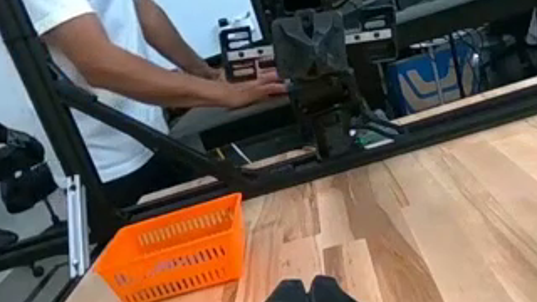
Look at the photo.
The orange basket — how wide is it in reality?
5.9 inches
